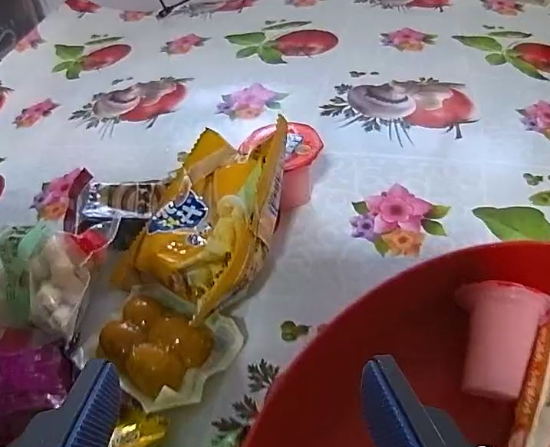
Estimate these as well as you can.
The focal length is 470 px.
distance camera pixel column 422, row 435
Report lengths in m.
About 0.082 metres.

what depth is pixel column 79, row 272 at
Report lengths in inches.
Looks like 8.9 inches.

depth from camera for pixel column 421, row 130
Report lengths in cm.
It's roughly 32.6 centimetres from the lens.

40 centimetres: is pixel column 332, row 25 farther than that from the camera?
Yep

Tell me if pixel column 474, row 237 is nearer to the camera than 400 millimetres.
Yep

